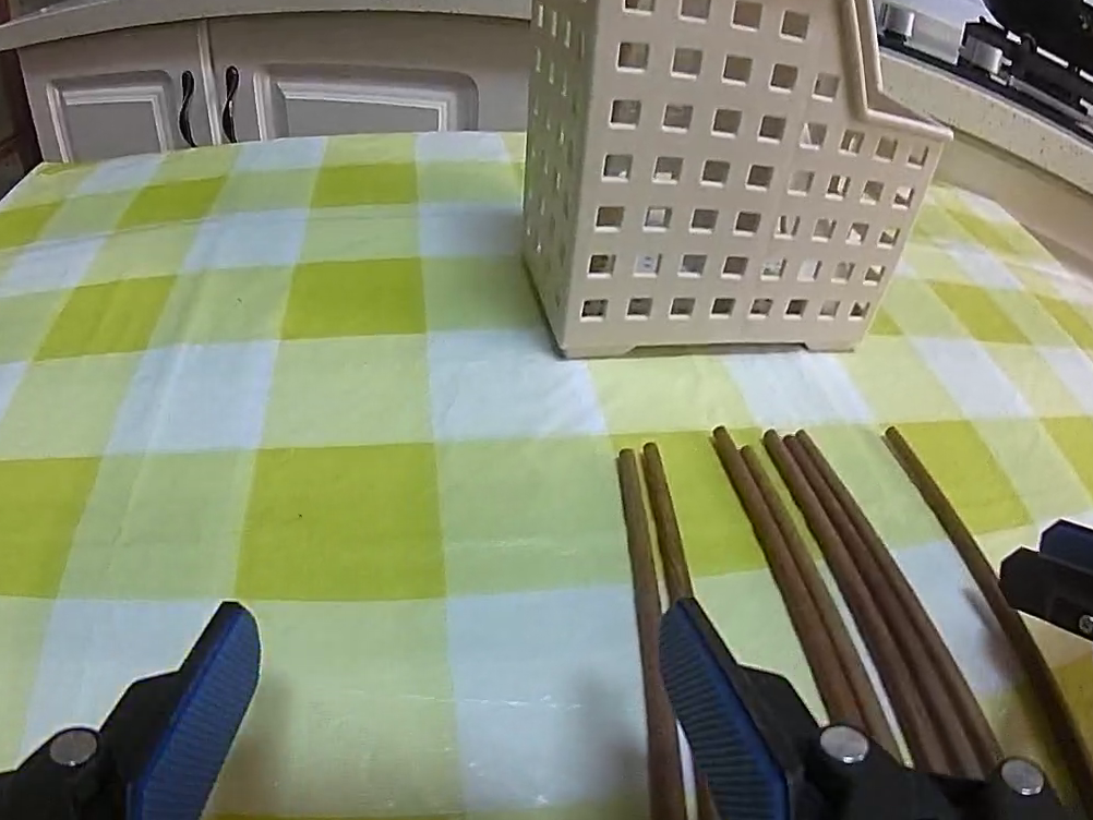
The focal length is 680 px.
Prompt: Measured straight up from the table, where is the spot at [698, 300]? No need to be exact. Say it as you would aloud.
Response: Three centimetres.

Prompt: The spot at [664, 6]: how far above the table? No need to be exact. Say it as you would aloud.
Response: Thirteen centimetres.

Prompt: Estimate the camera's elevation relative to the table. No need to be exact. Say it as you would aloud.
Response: Fifteen centimetres.

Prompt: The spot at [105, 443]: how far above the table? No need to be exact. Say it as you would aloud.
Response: Zero centimetres.

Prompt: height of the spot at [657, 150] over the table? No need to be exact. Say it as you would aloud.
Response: Eight centimetres.

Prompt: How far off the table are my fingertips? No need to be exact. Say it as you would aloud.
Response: Four centimetres.

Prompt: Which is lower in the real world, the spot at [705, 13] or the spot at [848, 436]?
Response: The spot at [848, 436].

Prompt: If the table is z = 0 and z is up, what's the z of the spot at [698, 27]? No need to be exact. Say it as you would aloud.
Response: Twelve centimetres.

